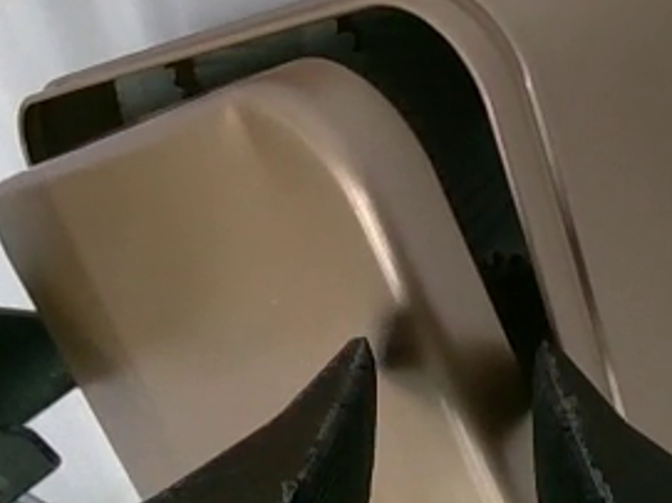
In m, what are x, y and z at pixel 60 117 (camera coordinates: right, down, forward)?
(-0.072, -0.035, 0.268)

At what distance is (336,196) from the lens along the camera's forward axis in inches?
5.67

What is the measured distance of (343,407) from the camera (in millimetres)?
116

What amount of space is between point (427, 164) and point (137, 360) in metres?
0.112

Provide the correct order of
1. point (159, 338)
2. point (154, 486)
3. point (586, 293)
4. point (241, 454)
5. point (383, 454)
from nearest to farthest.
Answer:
point (241, 454) → point (586, 293) → point (383, 454) → point (159, 338) → point (154, 486)

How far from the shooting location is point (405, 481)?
164 mm

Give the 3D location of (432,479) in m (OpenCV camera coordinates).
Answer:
(0.016, 0.037, 0.157)

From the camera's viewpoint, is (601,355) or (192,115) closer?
(601,355)

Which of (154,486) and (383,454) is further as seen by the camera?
(154,486)

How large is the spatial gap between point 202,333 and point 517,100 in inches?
3.63

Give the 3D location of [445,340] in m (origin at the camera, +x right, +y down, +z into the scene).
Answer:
(0.016, 0.013, 0.142)

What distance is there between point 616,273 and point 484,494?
0.039 m

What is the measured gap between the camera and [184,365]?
0.214 metres

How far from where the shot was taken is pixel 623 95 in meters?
0.145

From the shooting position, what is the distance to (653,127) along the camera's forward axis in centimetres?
15.0

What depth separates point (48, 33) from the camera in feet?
1.239

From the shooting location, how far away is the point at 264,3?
26.7 cm

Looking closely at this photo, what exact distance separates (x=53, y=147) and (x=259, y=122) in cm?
13.9

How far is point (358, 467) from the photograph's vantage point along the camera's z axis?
11.5 centimetres

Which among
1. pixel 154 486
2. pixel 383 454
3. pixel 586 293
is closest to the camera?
pixel 586 293

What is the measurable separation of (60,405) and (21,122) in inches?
13.00
